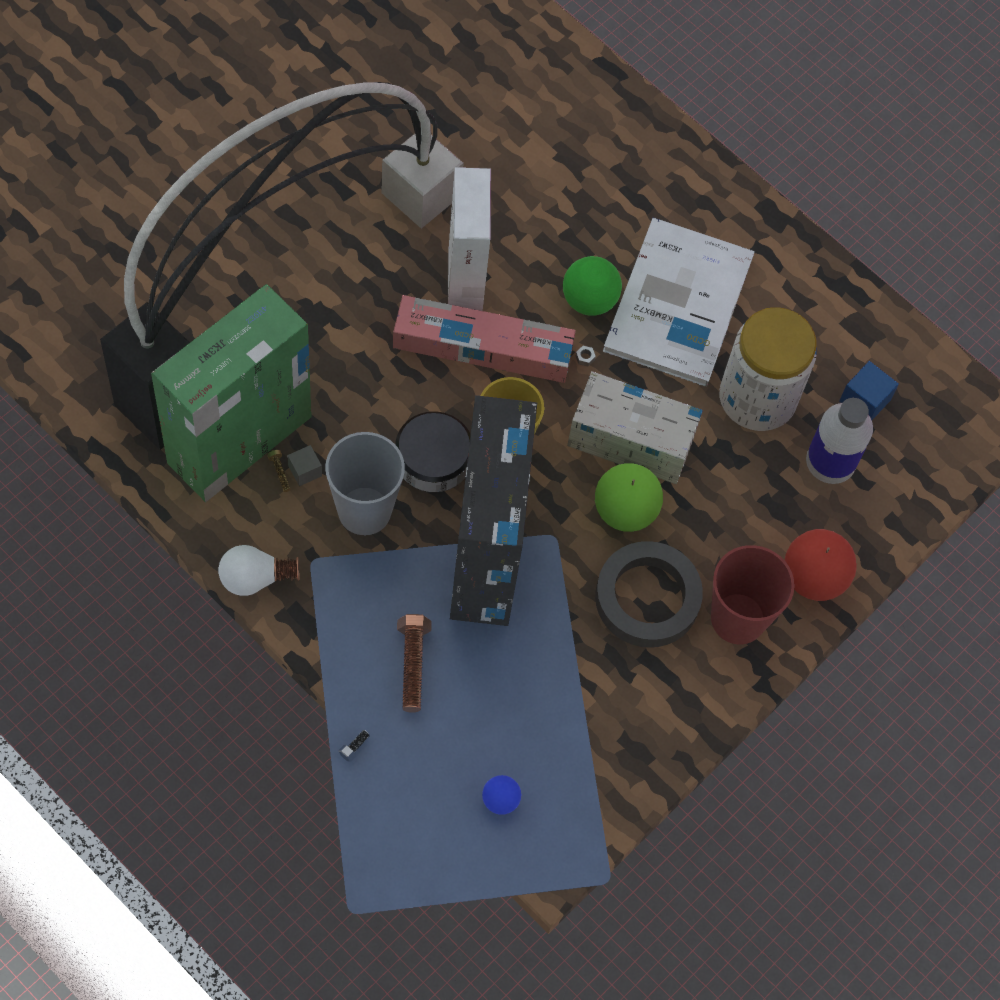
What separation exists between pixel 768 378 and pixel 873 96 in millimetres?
1423

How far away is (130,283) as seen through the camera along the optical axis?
7.424 feet

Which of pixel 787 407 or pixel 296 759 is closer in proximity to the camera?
pixel 787 407

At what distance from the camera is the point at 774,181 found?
11.667 feet

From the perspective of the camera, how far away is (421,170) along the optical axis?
2.493 meters

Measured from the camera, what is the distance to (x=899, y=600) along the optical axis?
3.268 meters

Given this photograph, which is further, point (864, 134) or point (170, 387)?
point (864, 134)

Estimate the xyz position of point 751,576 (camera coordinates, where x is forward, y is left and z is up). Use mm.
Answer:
(2344, -267, -81)

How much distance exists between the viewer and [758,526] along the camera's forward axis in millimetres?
2419

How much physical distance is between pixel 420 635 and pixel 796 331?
516 mm

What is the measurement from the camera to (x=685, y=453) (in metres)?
2.378

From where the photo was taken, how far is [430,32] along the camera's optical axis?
266.1 cm

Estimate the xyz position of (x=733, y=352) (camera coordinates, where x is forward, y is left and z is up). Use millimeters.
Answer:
(2385, -252, 159)

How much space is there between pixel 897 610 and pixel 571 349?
1.010m

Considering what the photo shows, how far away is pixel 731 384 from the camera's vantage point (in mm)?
2416

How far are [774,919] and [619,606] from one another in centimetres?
89.1

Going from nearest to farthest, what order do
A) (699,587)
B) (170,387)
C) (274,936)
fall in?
(170,387), (699,587), (274,936)
